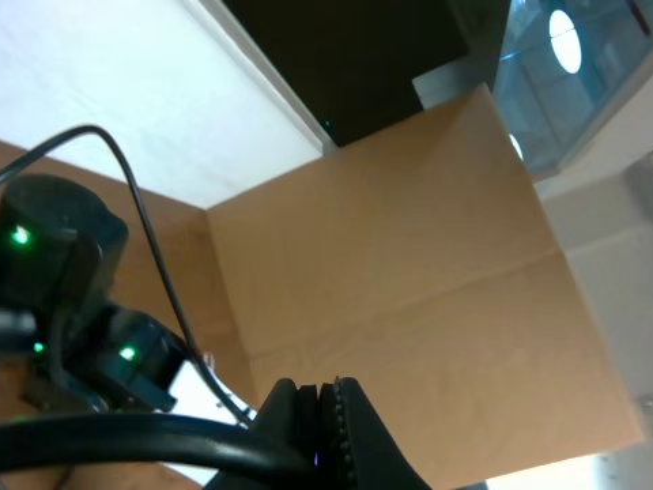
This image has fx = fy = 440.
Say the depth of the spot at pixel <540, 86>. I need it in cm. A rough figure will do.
Depth: 330 cm.

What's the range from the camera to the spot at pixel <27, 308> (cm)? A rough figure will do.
27 cm from the camera.

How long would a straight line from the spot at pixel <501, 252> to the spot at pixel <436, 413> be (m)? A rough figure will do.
roughly 0.38 m

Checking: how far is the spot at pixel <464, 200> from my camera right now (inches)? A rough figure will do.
Around 40 in.

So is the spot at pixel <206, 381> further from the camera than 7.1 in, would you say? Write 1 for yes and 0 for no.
1

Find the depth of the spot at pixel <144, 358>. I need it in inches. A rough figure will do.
The spot at pixel <144, 358> sits about 12 in away.

